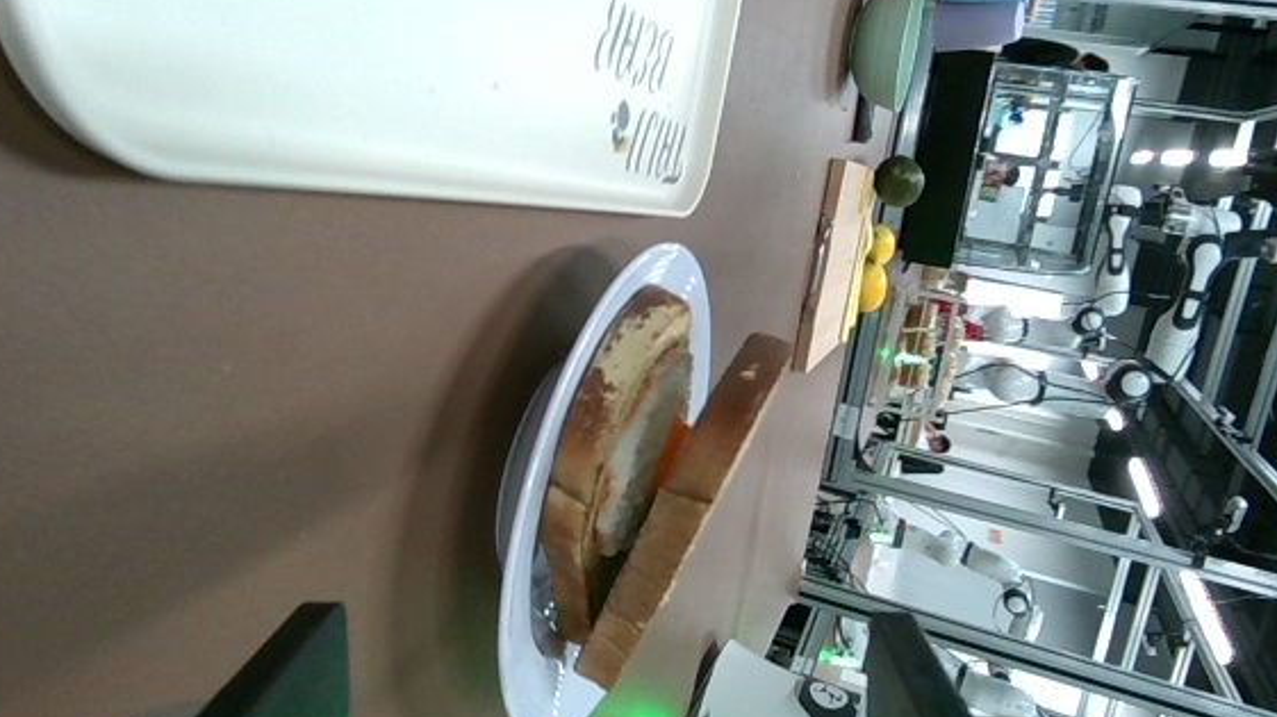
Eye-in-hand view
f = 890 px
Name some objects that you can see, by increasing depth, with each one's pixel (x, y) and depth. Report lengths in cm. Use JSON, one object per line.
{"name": "bread sandwich", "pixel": [704, 463], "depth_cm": 31.4}
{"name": "bread sandwich", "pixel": [629, 406], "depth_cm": 33.4}
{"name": "wooden cutting board", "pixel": [829, 310], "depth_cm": 107.6}
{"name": "green avocado", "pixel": [900, 180], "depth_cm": 117.8}
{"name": "yellow lemon", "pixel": [884, 242], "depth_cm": 128.2}
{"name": "yellow lemon", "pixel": [875, 281], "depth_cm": 128.5}

